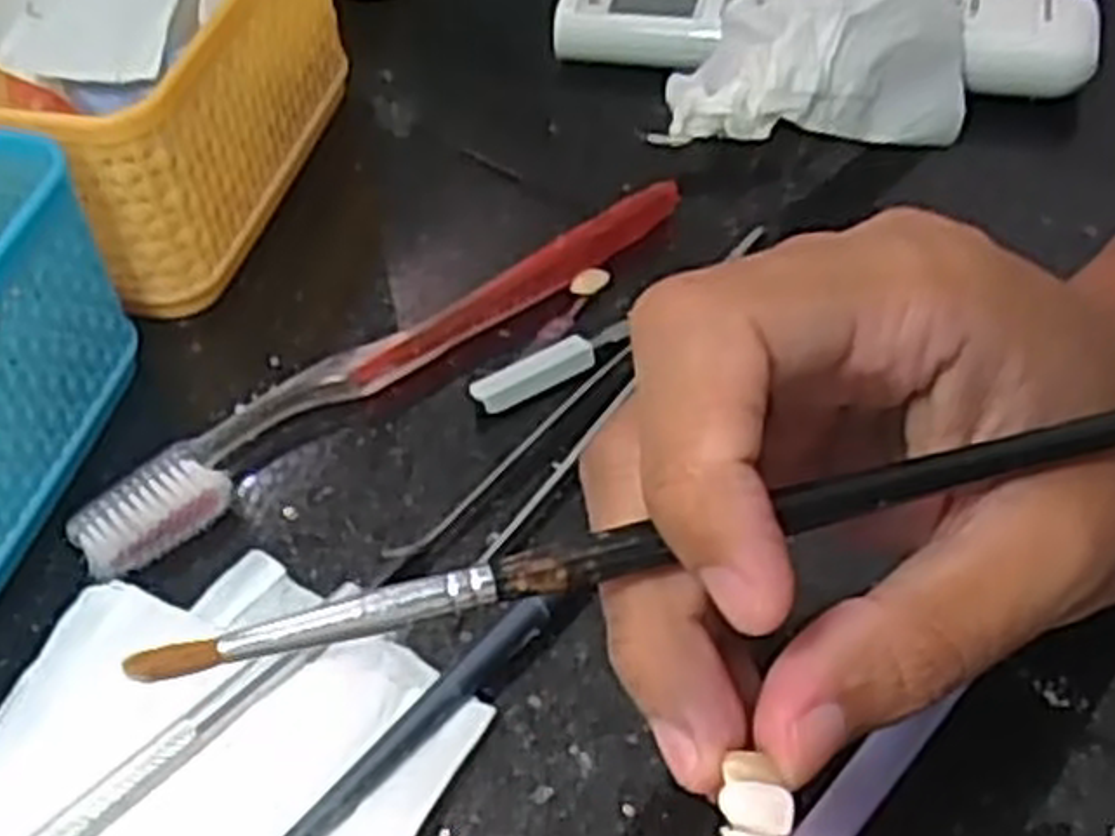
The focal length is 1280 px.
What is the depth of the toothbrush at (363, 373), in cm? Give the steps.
Edge pixels: (80, 559), (666, 183)
Physical size across the line of sight ≈ 18.1 cm
Size in the image = √((666 - 80)² + (559 - 183)²) = 696 px
Distance = focal length · physical size / size in the image = 1280 · 18.1 / 696 = 33.3 cm
